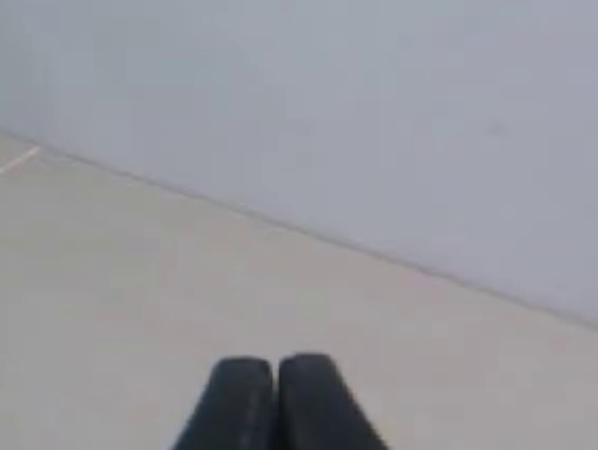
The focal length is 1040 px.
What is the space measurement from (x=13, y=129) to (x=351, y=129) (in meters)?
0.454

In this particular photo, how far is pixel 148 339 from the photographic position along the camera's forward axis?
2.506ft

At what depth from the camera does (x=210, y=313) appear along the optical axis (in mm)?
781

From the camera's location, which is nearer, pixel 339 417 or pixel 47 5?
pixel 339 417

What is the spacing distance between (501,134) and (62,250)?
1.369 ft

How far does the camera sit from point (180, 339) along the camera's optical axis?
2.487ft

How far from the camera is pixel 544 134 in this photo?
62.4cm

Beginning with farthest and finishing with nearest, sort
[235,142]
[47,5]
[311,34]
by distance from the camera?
[47,5] > [235,142] > [311,34]

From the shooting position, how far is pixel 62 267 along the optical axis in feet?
2.848

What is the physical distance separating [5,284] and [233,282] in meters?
0.198

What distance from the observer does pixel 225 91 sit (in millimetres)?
799

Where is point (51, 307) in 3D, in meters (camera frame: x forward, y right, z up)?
(0.822, -0.195, -0.065)

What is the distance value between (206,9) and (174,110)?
0.396 ft

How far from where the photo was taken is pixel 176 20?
78.9 centimetres

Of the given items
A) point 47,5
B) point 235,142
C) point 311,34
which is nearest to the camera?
point 311,34

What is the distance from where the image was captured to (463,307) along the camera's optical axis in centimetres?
73.8

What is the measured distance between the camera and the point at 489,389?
66.2 centimetres

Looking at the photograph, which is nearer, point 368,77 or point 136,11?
point 368,77

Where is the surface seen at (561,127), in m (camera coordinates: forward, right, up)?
(0.613, 0.153, 0.057)

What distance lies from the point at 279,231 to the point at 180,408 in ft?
0.705

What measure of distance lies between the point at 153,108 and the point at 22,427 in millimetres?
293

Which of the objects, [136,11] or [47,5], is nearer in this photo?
[136,11]

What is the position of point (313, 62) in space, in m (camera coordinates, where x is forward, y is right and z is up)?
(0.719, 0.010, 0.113)
